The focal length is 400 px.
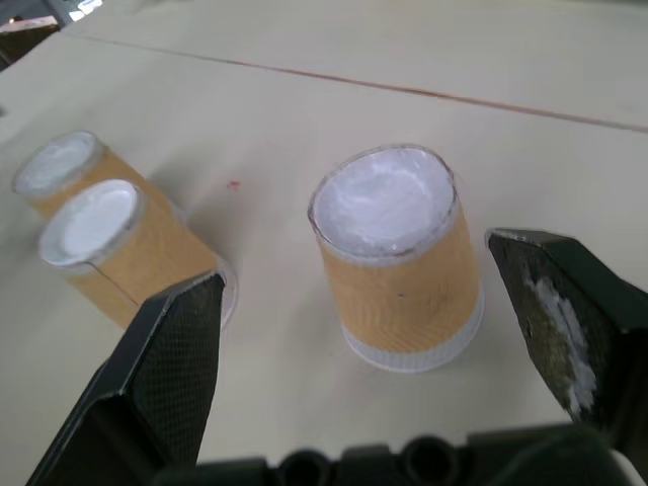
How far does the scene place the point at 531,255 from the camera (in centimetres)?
7.9

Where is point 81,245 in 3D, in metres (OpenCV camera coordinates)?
(-0.107, 0.002, 0.179)

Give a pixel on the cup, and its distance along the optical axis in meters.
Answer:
(398, 264), 0.136 meters

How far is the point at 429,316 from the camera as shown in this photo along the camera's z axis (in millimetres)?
154

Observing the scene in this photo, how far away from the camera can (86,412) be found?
5.6 centimetres

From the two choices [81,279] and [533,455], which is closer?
[533,455]

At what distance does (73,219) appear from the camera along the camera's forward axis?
0.192 meters

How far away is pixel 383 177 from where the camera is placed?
0.153 meters

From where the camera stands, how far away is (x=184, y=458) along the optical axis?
0.069 metres

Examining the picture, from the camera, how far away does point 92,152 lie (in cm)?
22.2

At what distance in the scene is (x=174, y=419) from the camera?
6.8 centimetres

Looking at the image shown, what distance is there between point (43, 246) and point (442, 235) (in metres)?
0.178

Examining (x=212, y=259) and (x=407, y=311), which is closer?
(x=407, y=311)

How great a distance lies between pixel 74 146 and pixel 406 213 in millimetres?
198

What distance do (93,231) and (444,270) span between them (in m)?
0.155

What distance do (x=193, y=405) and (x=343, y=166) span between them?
109 millimetres

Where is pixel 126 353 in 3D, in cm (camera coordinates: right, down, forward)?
(-3.1, 1.8, 6.4)
